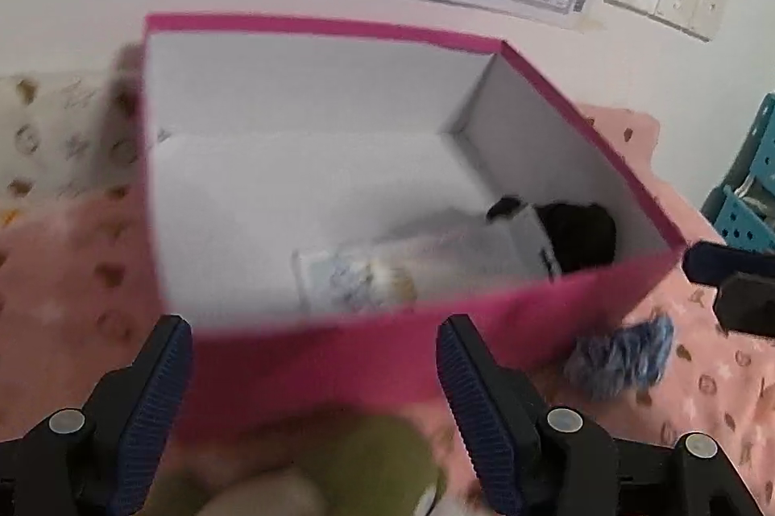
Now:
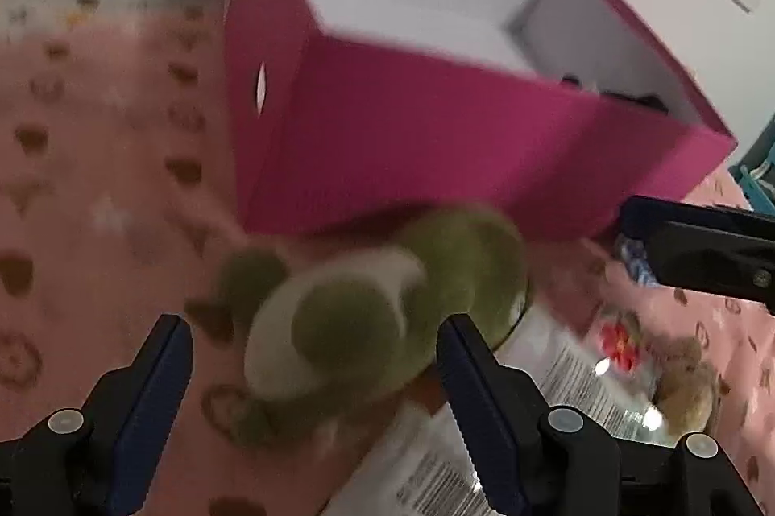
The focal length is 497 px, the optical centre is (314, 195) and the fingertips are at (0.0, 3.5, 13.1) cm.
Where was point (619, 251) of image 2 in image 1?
[568, 376]
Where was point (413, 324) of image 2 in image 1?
out of view
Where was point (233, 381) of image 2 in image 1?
out of view
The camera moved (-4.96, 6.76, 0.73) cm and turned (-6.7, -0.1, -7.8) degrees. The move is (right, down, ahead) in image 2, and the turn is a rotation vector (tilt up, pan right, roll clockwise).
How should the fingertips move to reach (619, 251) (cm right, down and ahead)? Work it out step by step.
Same point in image 1: (568, 376)
Lens distortion: too large to triangulate
Depth by eye ≈ 27.6 cm
Right of the camera ≈ 19.6 cm
Down from the camera ≈ 3.6 cm
Offset = (right, down, depth) - fingertips = (19.6, 3.6, 27.6) - (0.0, 3.5, 13.1) = (19.6, 0.1, 14.5) cm
Is that point where the fingertips would close? no
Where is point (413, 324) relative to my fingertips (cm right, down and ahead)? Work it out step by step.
Same point in image 1: out of view, so can't triangulate
Depth by eye ≈ 14.5 cm
Right of the camera ≈ 3.0 cm
Down from the camera ≈ 3.9 cm
Offset = (right, down, depth) - fingertips = (3.0, 3.9, 14.5) - (0.0, 3.5, 13.1) = (3.0, 0.4, 1.4) cm
Is that point where the fingertips would close? maybe
